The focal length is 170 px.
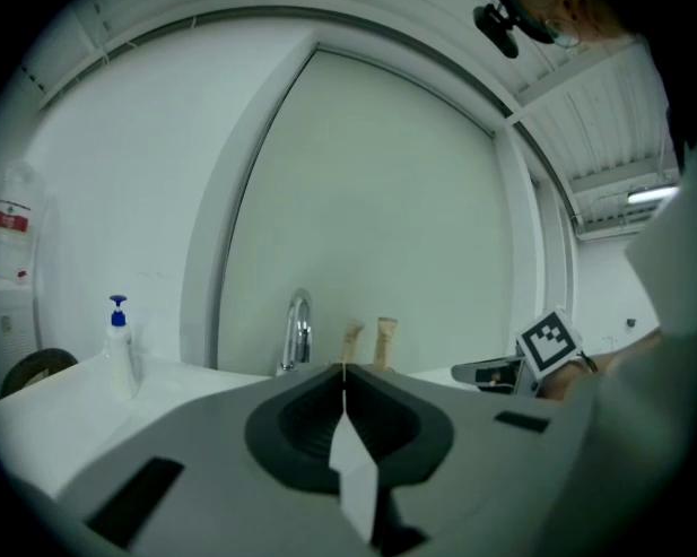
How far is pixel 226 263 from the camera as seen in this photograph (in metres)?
0.44

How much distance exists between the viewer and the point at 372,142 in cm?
61.7

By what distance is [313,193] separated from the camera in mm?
534

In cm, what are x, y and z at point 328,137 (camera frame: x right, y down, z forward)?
(-7.9, -56.1, 56.1)

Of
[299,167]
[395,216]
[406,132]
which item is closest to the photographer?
[299,167]

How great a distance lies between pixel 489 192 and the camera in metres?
0.87

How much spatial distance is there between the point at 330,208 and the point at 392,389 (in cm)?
56.4

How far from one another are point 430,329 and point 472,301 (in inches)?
12.17

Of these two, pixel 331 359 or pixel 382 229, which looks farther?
pixel 382 229

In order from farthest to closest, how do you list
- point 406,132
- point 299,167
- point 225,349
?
point 406,132 → point 299,167 → point 225,349

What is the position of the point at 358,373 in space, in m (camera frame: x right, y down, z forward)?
(0.006, 0.057, 0.093)

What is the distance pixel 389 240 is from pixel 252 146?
590mm

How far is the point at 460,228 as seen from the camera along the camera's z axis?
0.73m

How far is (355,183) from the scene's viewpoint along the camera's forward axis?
580 millimetres

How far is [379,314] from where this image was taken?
22.68 inches

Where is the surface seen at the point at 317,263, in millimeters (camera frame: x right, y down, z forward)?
(-96, -46, 526)

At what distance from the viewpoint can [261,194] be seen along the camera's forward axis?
0.48 meters

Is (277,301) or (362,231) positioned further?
(362,231)

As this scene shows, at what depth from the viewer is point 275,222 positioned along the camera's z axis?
49.4cm

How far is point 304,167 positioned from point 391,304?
1.889 ft

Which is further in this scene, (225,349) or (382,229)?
(382,229)

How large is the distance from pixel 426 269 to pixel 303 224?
0.49 metres

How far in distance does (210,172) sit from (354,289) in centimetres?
52.1
